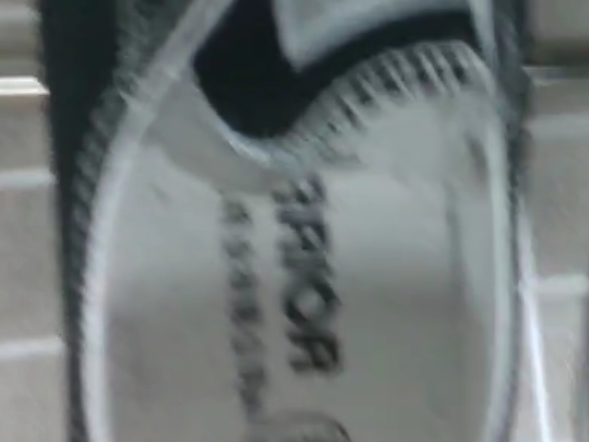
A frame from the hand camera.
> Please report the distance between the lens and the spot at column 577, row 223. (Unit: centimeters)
32.2
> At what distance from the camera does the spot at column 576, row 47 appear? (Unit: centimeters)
32.6
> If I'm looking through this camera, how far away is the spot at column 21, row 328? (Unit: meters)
0.324
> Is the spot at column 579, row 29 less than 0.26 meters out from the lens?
No
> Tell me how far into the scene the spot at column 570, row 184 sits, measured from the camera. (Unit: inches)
12.7
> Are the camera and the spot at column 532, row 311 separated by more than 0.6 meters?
No
